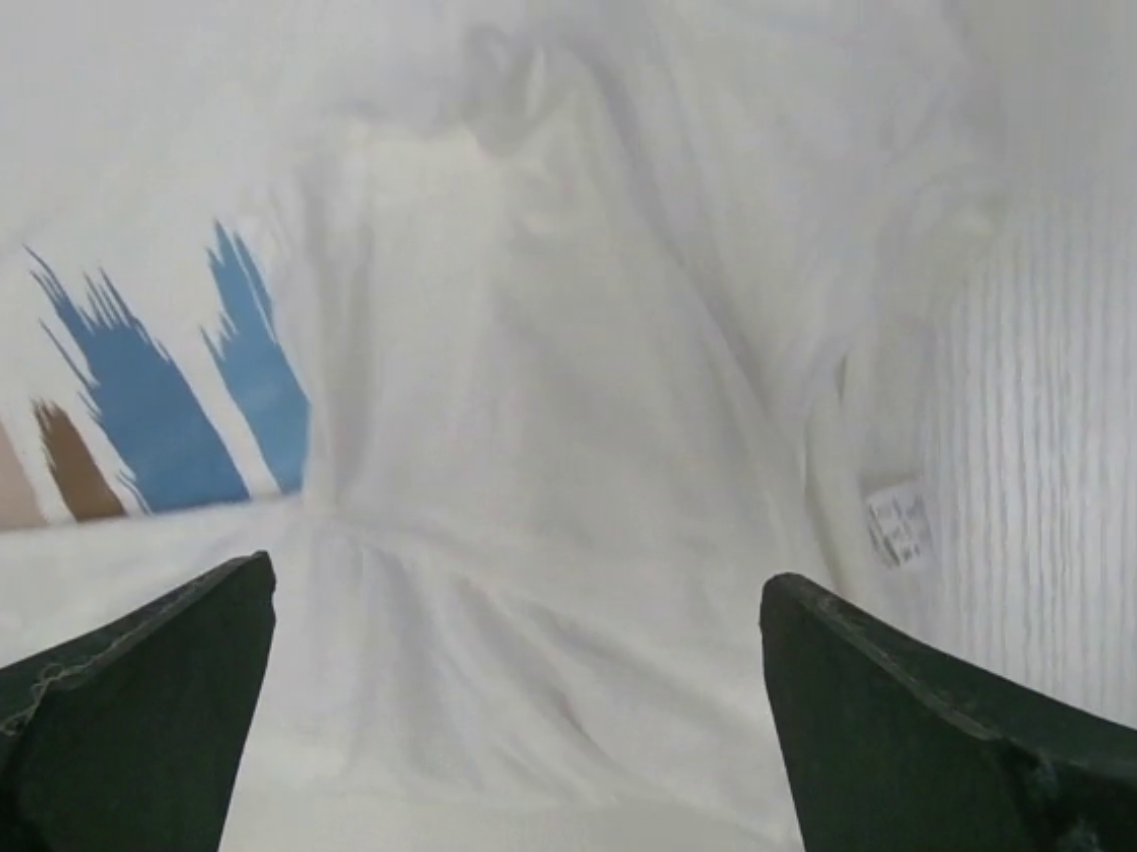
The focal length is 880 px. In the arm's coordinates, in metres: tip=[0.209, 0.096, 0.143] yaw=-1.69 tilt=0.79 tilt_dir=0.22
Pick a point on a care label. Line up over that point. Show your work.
Care label: at (898, 518)
Going straight down, the gripper lands at: (655, 487)
Error right in the image ≈ 0.070 m
Error up in the image ≈ -0.007 m
Image right, in the arm's axes = (cos(yaw), sin(yaw)) = (cos(-1.69), sin(-1.69)) = (-0.119, -0.993)
Image up, in the arm's axes = (-sin(yaw), cos(yaw)) = (0.993, -0.119)
Move = error right × image right + error up × image up = 0.070 × (-0.119, -0.993) + (-0.007) × (0.993, -0.119) = (-0.015, -0.069) m
Target = tip + move = (0.209, 0.096) + (-0.015, -0.069) = (0.194, 0.027) m
Distance to move = √((-0.015)² + (-0.069)²) = 0.071 m
Lined up to begin with (within 0.02 m)? 0.071 ≥ 0.02, so no
